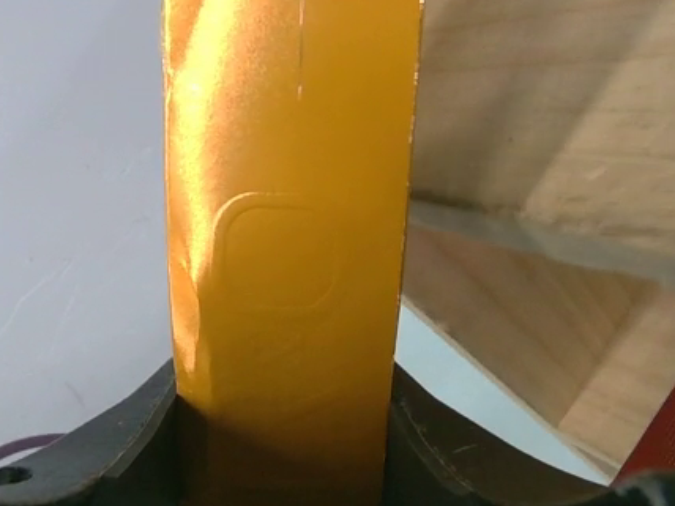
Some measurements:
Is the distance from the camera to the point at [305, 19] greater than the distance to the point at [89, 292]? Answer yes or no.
no
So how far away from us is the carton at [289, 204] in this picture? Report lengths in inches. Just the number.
3.9
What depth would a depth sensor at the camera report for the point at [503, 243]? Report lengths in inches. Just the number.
4.8
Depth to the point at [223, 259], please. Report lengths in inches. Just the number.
4.0
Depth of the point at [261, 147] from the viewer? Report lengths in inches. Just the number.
3.9
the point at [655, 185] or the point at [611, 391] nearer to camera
point at [655, 185]
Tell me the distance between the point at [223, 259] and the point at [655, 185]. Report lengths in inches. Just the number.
2.7
